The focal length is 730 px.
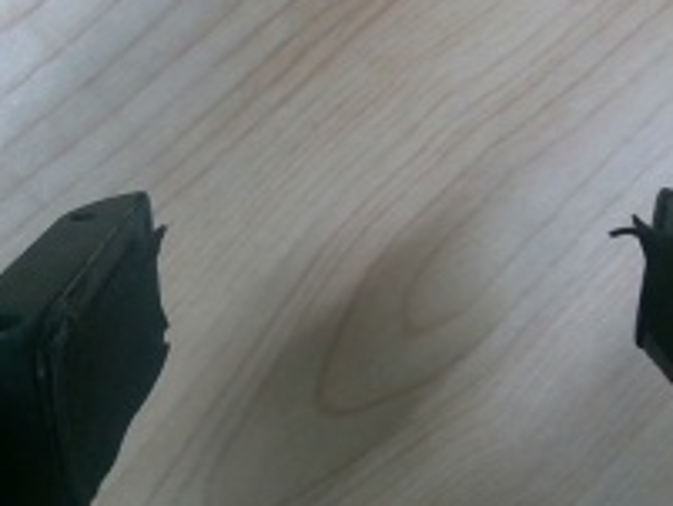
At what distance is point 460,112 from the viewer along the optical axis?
14.0 cm

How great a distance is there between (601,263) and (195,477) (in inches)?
3.45

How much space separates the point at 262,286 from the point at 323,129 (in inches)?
1.25

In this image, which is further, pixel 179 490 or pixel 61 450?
pixel 179 490

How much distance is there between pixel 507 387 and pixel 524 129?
50 millimetres

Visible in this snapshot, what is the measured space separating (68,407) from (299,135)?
7.5cm

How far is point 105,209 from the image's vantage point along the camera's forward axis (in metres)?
0.099

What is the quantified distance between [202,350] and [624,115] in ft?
0.306

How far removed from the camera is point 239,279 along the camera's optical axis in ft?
0.450

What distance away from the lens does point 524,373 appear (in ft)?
0.458

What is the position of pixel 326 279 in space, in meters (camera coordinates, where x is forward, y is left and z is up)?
(0.138, 0.002, -0.005)

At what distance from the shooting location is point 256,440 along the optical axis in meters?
0.137

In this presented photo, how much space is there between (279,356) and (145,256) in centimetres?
4.3

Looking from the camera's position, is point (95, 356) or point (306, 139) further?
point (306, 139)

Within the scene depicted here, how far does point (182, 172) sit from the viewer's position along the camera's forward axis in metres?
0.137

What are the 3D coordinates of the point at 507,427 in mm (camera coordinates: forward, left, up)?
(139, -33, -34)

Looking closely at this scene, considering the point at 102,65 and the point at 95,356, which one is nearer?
the point at 95,356

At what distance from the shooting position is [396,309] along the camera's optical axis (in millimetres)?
138

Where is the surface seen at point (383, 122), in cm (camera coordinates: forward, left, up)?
(13.9, -0.9, 2.5)

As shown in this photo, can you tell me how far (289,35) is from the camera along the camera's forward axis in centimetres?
13.8

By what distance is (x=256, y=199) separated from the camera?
0.137 meters
